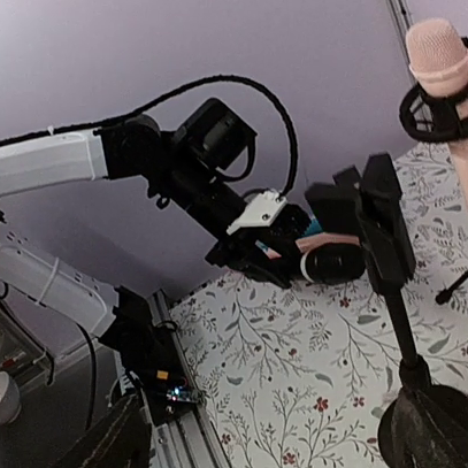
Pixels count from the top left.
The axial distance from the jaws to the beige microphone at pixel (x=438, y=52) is 8.4 in.
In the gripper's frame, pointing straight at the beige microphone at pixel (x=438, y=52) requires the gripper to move up.
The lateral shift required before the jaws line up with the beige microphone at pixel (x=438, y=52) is 4.9 in right.
